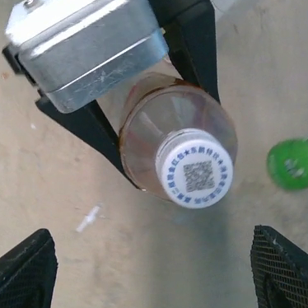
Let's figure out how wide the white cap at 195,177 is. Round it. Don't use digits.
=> three centimetres
